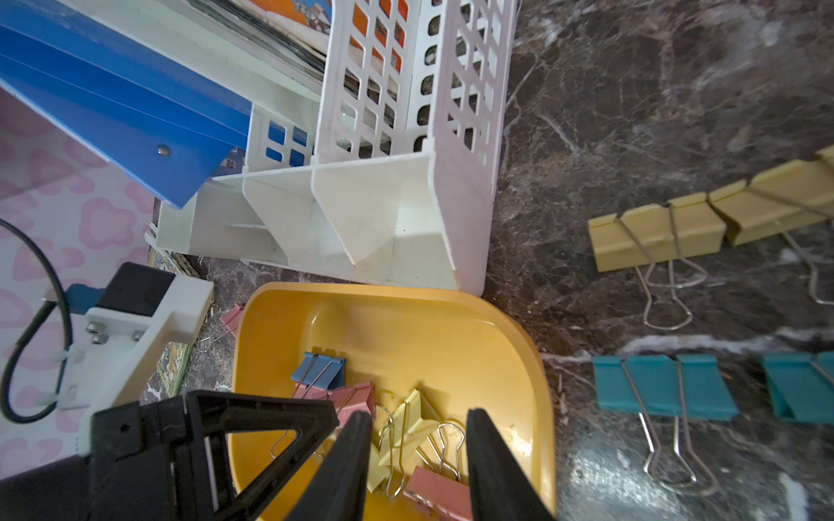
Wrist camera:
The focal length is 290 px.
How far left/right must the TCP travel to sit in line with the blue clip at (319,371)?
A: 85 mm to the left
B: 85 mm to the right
A
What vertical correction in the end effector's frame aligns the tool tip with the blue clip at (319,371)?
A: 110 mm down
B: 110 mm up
A
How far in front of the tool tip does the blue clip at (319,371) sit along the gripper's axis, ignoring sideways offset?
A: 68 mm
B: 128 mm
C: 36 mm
B
